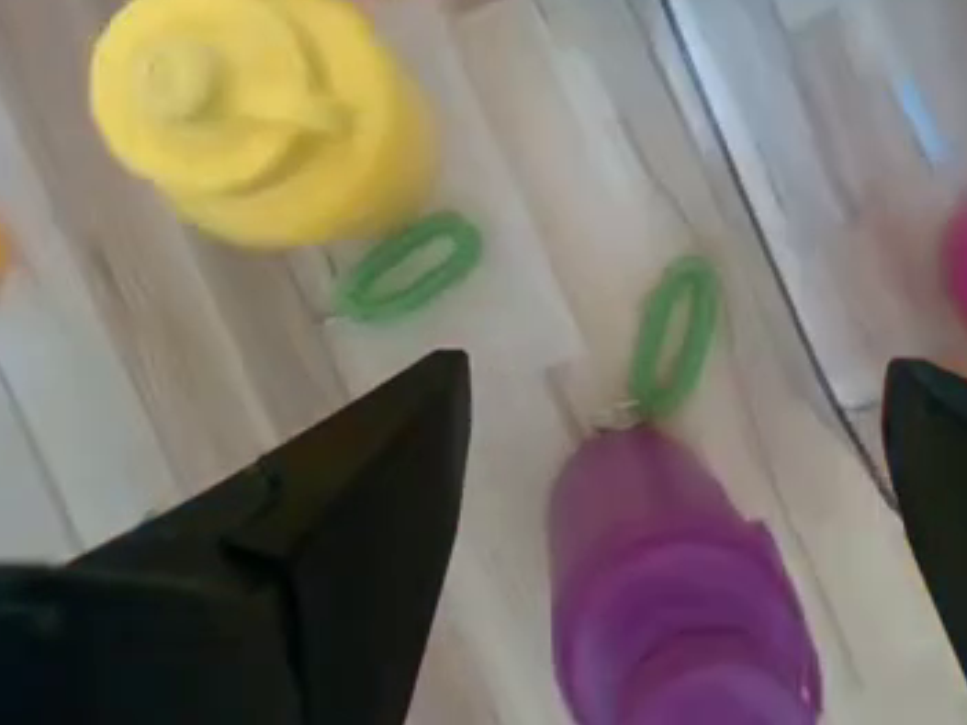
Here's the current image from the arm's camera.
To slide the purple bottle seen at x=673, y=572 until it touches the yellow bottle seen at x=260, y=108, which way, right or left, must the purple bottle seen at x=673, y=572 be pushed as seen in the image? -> left
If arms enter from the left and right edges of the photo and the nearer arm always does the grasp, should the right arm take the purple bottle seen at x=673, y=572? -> yes
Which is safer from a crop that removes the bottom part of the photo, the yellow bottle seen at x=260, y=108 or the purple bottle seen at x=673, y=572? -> the yellow bottle
